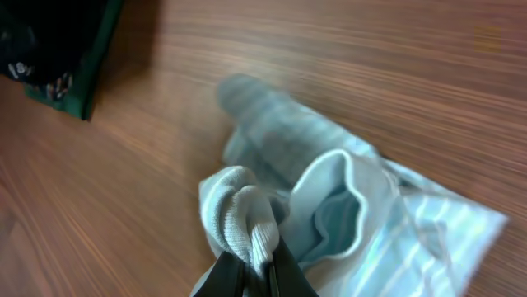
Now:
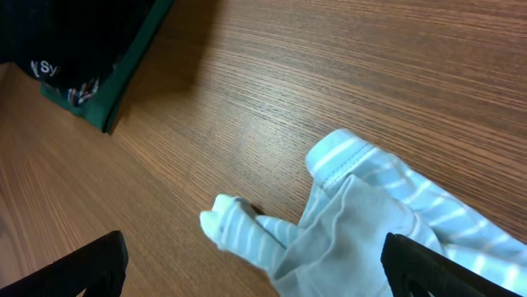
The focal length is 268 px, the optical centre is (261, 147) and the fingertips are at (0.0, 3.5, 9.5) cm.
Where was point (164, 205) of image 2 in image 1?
[137, 170]
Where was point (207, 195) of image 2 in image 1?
[166, 154]
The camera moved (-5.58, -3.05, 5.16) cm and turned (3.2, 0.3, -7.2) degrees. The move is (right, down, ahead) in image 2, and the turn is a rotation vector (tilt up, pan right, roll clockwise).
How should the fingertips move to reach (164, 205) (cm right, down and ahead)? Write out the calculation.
Match in image 1: (137, 170)
Lens distortion: small
Corrected for the turn = (137, 170) rotated by (-3.2, -0.3, 7.2) degrees = (132, 169)
Shift in y = 169 - 205 = -36 px
Pixels from centre = 169 - 147 = 22 px
Depth = (focal length * move down - pixels from centre * move ahead) / shift = (268 * (-3.05) - 22 * 5.16) / (-36) = (-817.4 - 113.52) / (-36) = -930.92 / (-36) = 25.9 cm
Right of the camera = (x - centre x) * depth / focal length = (164 - 261) * 25.9 / 268 = -9.4 cm
Down from the camera = (y - centre y) * depth / focal length = (205 - 147) * 25.9 / 268 = 5.6 cm
From the fingertips = (right, down, depth) - fingertips = (-9.4, 5.6, 25.9) - (0.0, 3.5, 9.5) = (-9.4, 2.1, 16.4) cm
Between the fingers? no
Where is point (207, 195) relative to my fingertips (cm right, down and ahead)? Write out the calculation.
Match in image 1: (166, 154)
Lens distortion: small
Corrected for the turn = (166, 154) rotated by (-3.2, -0.3, 7.2) degrees = (163, 157)
Shift in x = 163 - 207 = -44 px
Pixels from centre = 163 - 261 = -98 px
Depth = (focal length * move right - pixels from centre * move ahead) / shift = (268 * (-5.58) - (-98) * 5.16) / (-44) = (-1495.44 - (-505.68)) / (-44) = -989.76 / (-44) = 22.5 cm
Right of the camera = (x - centre x) * depth / focal length = (207 - 261) * 22.5 / 268 = -4.5 cm
Down from the camera = (y - centre y) * depth / focal length = (195 - 147) * 22.5 / 268 = 4.0 cm
From the fingertips = (right, down, depth) - fingertips = (-4.5, 4.0, 22.5) - (0.0, 3.5, 9.5) = (-4.5, 0.5, 13.0) cm
Between the fingers? no
